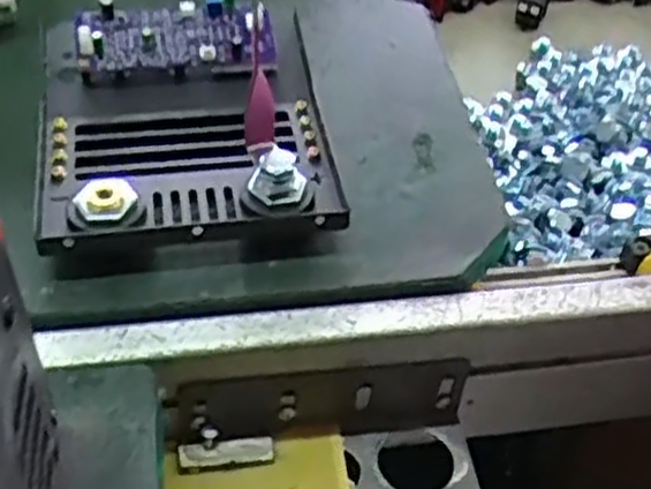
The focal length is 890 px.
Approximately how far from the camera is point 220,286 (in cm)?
44.8

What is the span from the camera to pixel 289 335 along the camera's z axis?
17.08 inches

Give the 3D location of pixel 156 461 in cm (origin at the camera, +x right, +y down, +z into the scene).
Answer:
(-7.2, 9.2, 37.9)

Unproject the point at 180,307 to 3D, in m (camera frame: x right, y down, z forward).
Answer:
(-0.071, 0.031, 0.441)

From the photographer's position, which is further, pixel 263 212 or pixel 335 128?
pixel 335 128

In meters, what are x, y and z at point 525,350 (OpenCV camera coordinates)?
(0.105, 0.055, 0.464)

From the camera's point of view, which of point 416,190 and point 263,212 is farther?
point 416,190

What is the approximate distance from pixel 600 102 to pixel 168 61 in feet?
1.102

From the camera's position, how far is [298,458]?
0.461 meters

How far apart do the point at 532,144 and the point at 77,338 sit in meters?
0.365

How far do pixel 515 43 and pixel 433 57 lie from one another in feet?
0.727

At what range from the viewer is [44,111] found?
50.4cm

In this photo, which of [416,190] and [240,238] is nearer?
[240,238]

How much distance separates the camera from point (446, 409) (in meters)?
0.486

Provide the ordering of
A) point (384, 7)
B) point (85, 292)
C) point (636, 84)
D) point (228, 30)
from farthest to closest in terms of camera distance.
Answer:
point (636, 84), point (384, 7), point (228, 30), point (85, 292)

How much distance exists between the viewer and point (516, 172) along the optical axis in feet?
2.036

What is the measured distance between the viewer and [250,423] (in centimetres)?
46.8

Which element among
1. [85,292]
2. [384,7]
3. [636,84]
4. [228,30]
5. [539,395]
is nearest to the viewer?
[85,292]

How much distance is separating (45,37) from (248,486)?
297mm

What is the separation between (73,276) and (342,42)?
0.826ft

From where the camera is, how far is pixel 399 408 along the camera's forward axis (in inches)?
19.01

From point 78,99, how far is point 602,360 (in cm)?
33.2

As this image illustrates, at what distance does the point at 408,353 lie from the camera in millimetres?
449
